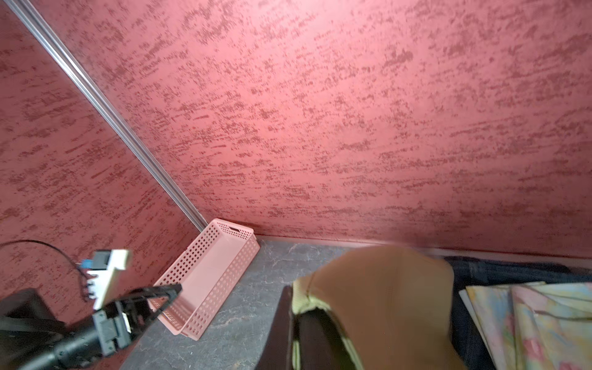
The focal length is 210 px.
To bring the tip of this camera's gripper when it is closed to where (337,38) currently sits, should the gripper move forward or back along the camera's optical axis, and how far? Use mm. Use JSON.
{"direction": "forward", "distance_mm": 251}

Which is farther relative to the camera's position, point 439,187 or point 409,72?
point 439,187

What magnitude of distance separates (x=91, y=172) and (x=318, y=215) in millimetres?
720

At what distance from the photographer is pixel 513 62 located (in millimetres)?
296

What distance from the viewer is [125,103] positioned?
64.9 cm

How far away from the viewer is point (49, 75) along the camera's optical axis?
583 millimetres

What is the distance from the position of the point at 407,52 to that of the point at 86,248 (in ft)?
3.081

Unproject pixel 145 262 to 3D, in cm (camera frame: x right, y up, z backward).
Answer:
(-53.8, -28.4, -76.4)

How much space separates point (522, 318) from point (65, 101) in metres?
1.158

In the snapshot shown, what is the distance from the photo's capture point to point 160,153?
0.745 metres

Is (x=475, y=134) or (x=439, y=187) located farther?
(x=439, y=187)

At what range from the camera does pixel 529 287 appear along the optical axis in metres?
0.376

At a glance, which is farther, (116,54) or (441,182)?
(116,54)

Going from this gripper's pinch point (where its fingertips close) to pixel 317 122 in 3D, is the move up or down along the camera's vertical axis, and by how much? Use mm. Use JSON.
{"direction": "up", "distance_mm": 166}

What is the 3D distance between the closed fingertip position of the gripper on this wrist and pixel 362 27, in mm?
376

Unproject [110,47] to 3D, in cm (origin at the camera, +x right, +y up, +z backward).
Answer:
(-46.6, 31.6, -53.1)

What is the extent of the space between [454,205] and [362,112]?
0.961 feet

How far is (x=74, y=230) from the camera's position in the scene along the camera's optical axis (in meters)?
0.608

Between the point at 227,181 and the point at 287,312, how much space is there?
67.0 centimetres

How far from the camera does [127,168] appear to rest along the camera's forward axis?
2.402ft

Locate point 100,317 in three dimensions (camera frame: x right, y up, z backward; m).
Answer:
(-0.279, -0.187, -0.301)

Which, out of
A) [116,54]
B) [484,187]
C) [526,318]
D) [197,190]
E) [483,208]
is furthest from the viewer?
[197,190]

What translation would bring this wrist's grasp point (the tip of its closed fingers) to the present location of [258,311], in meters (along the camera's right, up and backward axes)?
(-0.095, -0.304, -0.504)

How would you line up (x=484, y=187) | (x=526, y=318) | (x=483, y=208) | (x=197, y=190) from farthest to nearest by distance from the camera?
1. (x=197, y=190)
2. (x=483, y=208)
3. (x=484, y=187)
4. (x=526, y=318)

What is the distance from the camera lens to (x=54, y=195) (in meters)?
0.577

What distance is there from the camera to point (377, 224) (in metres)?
0.586

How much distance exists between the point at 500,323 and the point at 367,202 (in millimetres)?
307
